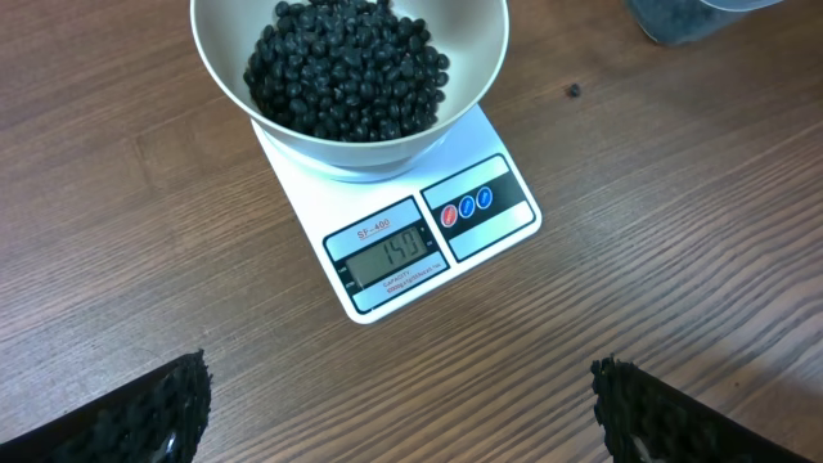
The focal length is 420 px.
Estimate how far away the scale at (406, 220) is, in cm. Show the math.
Physical size ≈ 15.0 cm
Edge pixels: (304, 226), (493, 128)
Size in the image = √((493 - 304)² + (226 - 128)²) = 213 px
Distance = focal length × physical size / size in the image = 420 × 15.0 / 213 = 29.6 cm
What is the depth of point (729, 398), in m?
0.29
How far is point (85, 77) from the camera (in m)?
0.30
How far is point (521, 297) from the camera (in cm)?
29.6
